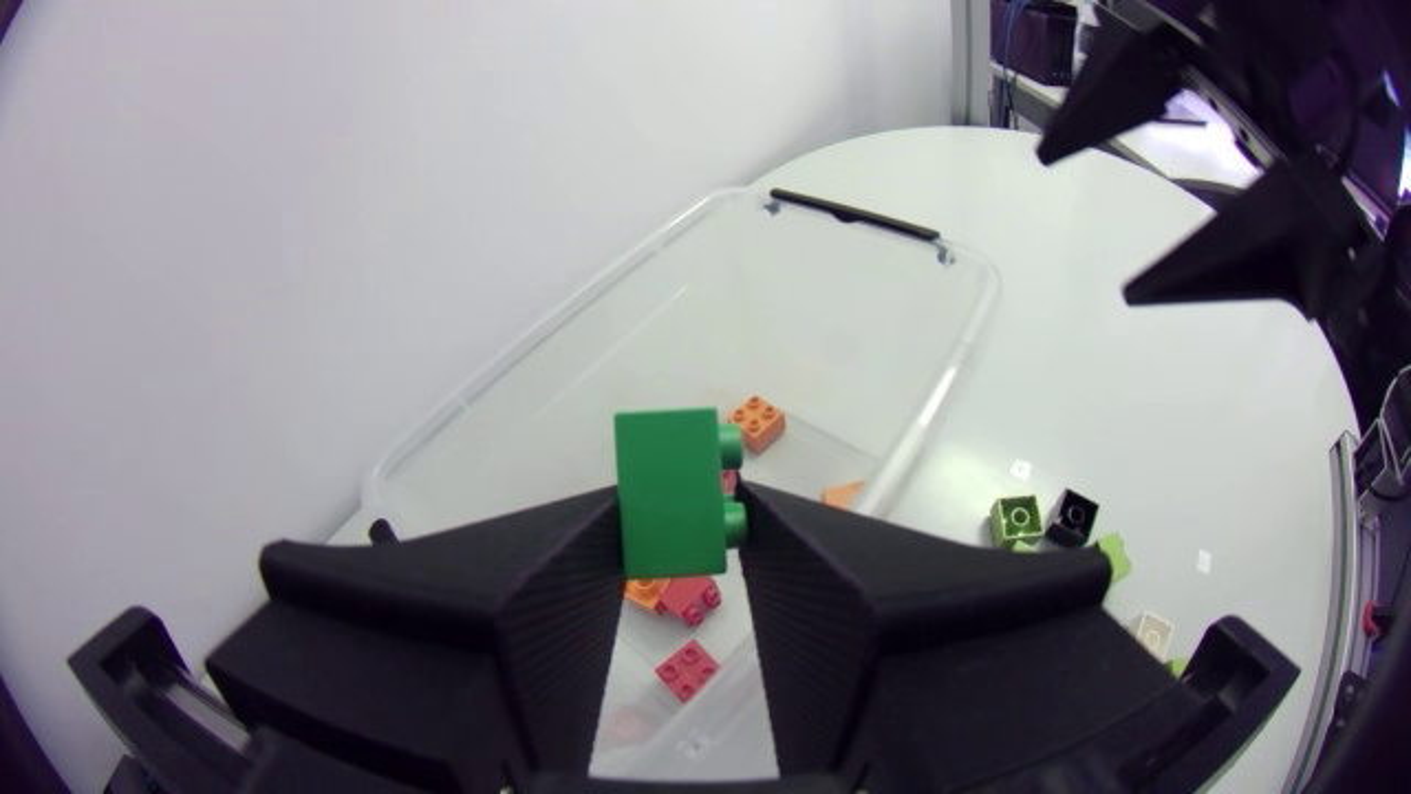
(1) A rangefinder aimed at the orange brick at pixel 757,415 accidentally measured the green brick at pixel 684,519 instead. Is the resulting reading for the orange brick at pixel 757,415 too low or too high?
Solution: too low
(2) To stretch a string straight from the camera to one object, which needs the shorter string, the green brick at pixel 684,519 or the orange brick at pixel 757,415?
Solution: the green brick
